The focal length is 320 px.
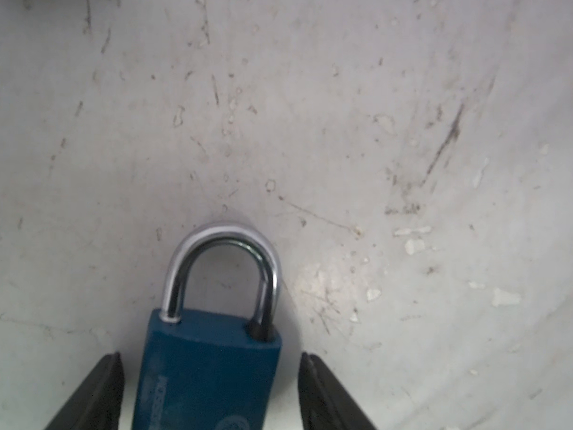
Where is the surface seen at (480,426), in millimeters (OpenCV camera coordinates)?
(62, 66, 130)

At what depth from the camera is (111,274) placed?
0.085 meters

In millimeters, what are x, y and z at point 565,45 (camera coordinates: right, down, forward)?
(76, -45, 107)

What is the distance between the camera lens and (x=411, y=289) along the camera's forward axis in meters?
0.112

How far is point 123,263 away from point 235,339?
38 millimetres

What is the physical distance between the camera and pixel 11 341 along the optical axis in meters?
0.081

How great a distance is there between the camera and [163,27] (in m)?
0.075

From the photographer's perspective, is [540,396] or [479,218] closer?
[479,218]

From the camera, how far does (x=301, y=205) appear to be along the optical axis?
96 millimetres

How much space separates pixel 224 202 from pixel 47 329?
6.4cm

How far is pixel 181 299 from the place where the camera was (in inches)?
3.40

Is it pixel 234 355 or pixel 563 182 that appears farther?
pixel 563 182

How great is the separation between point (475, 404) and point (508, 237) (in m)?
0.054

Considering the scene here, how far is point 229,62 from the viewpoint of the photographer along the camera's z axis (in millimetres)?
82

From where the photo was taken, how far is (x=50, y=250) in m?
0.079

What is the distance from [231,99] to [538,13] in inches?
3.45

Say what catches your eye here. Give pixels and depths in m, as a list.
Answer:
- white marble table [358, 110]: 0.095 m
- blue padlock [206, 396]: 0.086 m

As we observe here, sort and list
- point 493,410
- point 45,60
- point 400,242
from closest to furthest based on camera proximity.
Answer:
point 45,60
point 400,242
point 493,410
